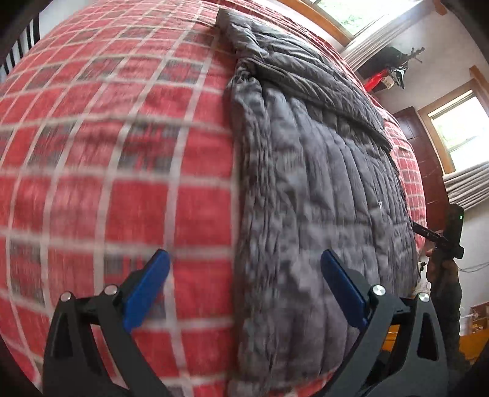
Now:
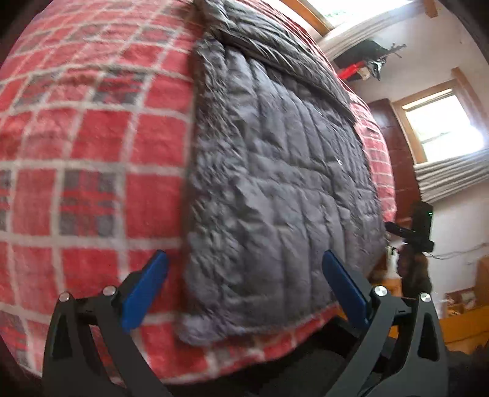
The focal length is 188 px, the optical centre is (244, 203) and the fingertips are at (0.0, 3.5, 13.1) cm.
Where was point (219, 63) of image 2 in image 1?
[260, 109]
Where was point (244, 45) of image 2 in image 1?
[281, 80]
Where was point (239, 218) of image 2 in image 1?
[290, 299]
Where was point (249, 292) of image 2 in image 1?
[292, 357]
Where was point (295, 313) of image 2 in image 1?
[330, 365]
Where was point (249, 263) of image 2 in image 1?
[296, 336]
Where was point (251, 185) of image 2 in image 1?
[302, 262]
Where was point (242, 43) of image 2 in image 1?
[279, 78]
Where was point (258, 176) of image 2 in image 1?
[308, 248]
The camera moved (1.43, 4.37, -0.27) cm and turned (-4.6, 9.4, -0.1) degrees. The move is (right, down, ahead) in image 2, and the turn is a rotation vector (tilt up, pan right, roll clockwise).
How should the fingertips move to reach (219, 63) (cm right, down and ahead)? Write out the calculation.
Match in image 1: (260, 109)
Lens distortion: too large to triangulate
Depth by eye ≈ 15.0 cm
Right of the camera ≈ -2.5 cm
Down from the camera ≈ -14.1 cm
Offset = (right, down, depth) - fingertips = (-2.5, -14.1, 15.0) - (0.0, 3.5, 13.1) = (-2.5, -17.6, 1.9) cm
Is that point where the fingertips would close? no
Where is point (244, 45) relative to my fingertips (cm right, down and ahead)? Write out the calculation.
Match in image 1: (281, 80)
Lens distortion: too large to triangulate
Depth by eye ≈ 17.9 cm
Right of the camera ≈ -0.1 cm
Down from the camera ≈ -20.3 cm
Offset = (right, down, depth) - fingertips = (-0.1, -20.3, 17.9) - (0.0, 3.5, 13.1) = (-0.1, -23.8, 4.8) cm
Is that point where the fingertips would close? no
